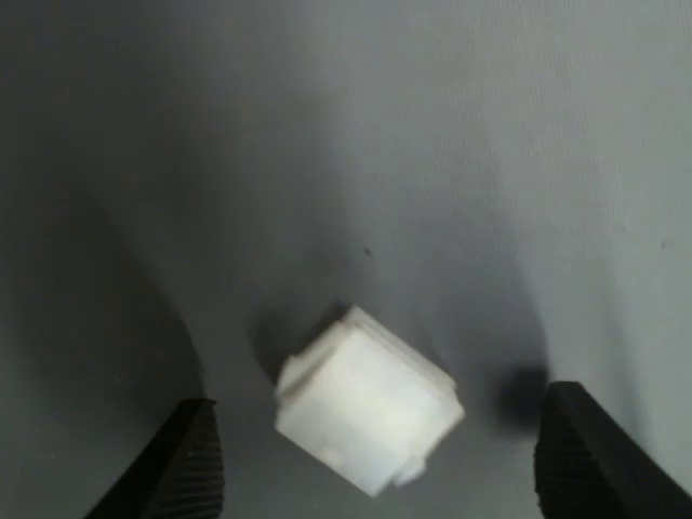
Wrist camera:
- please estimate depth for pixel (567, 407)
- 4.2 in
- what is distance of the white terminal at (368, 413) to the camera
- 4.6 in
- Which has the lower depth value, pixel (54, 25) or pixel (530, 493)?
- Pixel (54, 25)
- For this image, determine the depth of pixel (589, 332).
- 4.9 in
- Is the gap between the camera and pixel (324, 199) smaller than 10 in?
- Yes
